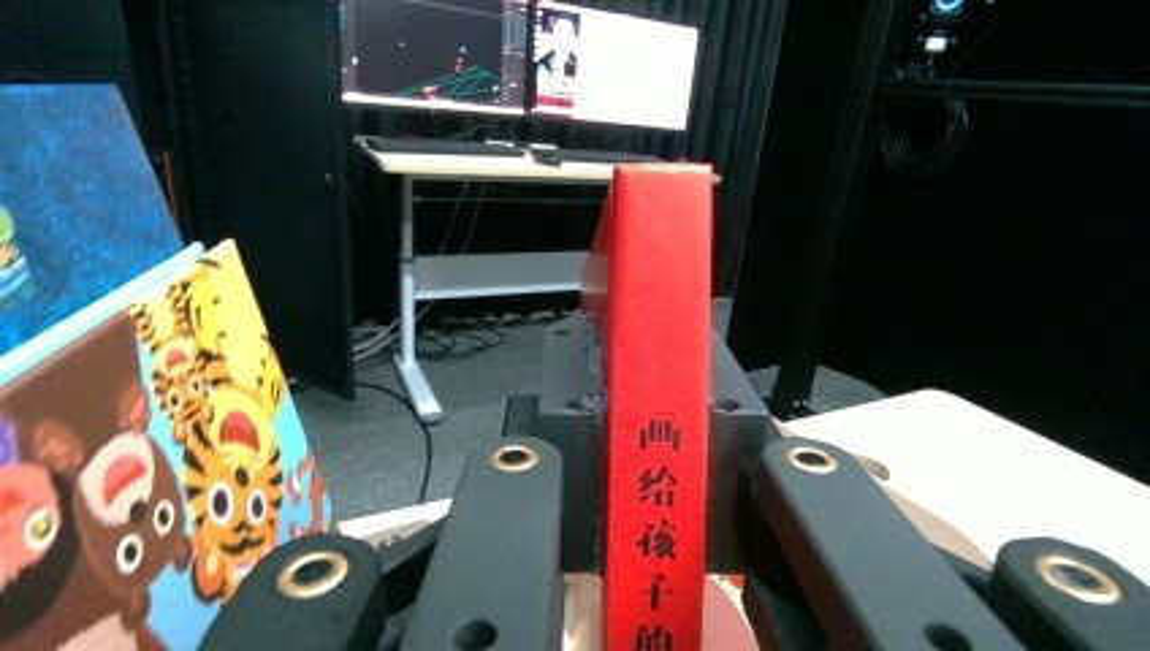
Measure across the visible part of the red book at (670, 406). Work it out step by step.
Physical span ≈ 1.3 cm
Opposite edges: (606, 406), (709, 406)
Apparent span = 709 - 606 = 103 px
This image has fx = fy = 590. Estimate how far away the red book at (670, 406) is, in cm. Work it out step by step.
Distance = focal length * physical span / apparent span = 590 * 1.3 / 103 = 7.4 cm
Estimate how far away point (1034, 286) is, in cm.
129.1
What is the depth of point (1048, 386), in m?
1.274
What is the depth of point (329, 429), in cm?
166.4
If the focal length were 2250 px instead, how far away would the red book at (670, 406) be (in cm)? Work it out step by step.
Distance = focal length * physical span / apparent span = 2250 * 1.3 / 103 = 28.4 cm
